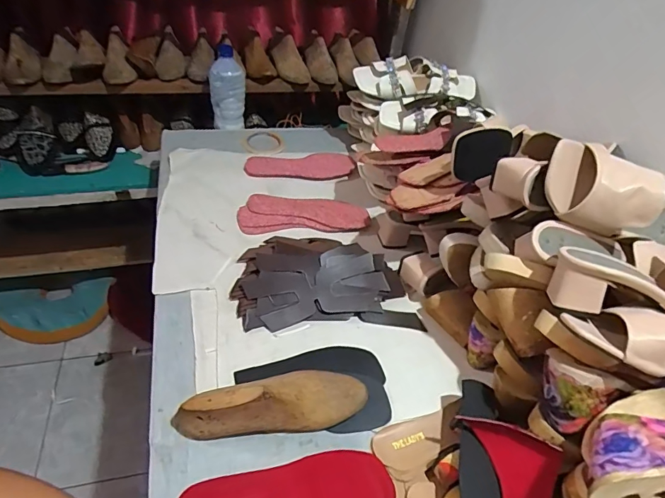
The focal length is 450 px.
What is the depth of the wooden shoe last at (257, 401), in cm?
56.8
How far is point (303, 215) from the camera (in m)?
0.863
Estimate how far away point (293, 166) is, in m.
0.990
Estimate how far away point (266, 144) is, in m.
1.059
